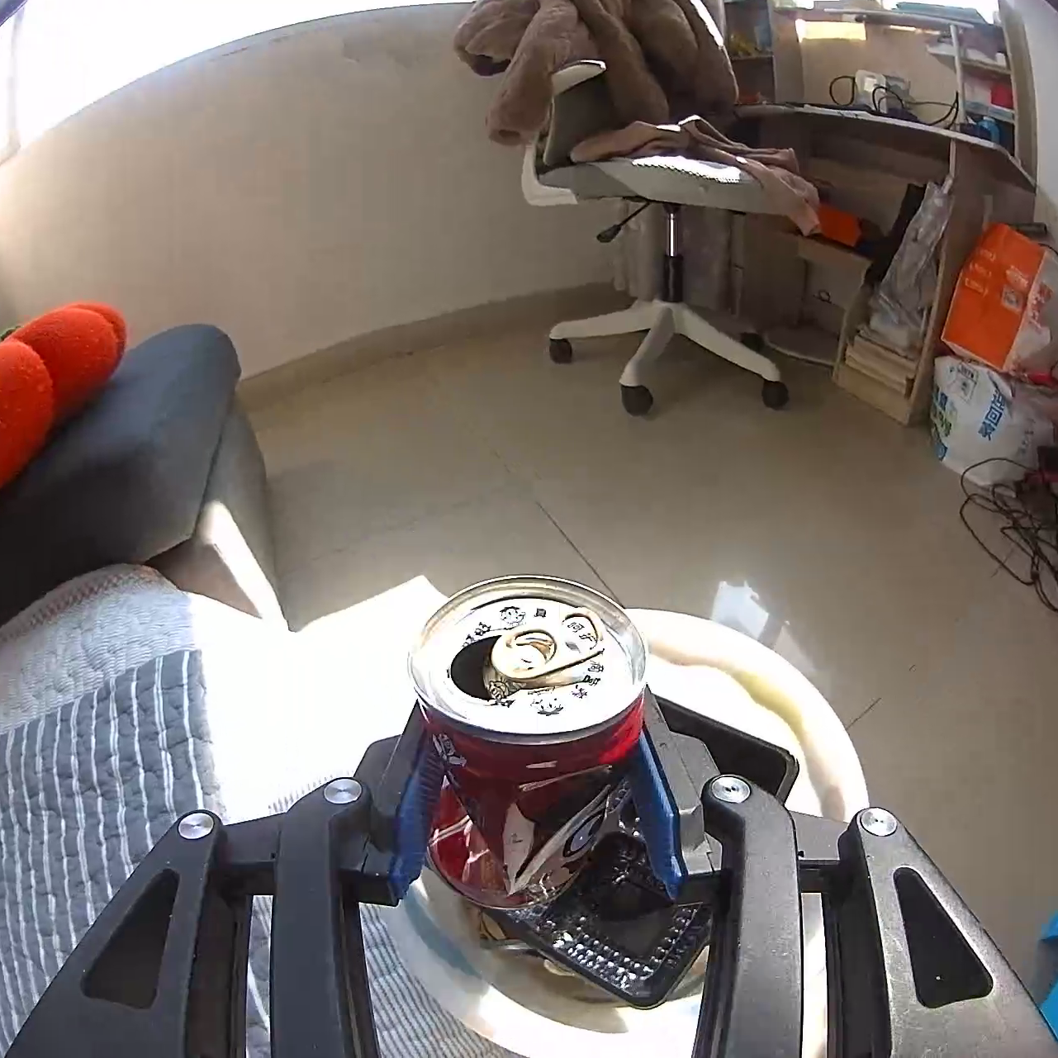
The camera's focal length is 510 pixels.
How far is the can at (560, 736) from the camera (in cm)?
9.7
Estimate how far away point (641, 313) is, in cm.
105.6
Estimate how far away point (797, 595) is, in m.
0.62
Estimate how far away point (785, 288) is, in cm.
126.8
